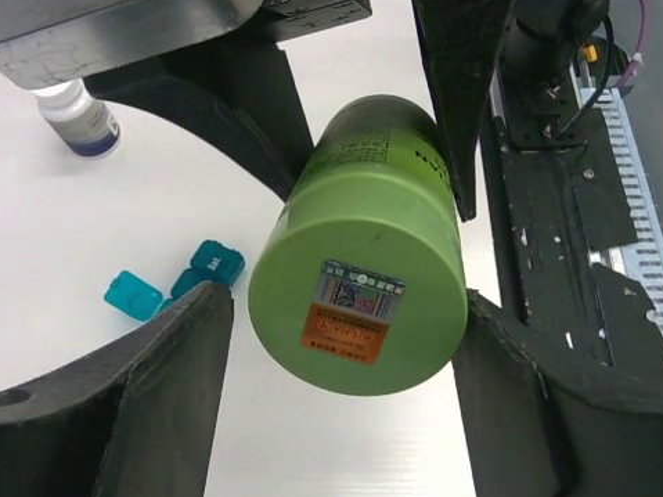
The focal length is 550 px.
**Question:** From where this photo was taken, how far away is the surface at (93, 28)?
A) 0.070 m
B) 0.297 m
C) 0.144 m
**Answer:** A)

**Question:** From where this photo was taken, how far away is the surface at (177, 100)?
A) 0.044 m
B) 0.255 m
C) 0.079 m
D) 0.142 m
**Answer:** D)

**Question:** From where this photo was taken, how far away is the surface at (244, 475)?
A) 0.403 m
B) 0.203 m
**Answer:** A)

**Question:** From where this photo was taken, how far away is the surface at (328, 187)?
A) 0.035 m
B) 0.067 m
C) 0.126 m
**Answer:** C)

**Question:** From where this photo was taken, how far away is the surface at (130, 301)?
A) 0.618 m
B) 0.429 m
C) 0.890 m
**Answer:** B)

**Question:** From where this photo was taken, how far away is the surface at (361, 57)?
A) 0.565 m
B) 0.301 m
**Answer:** A)

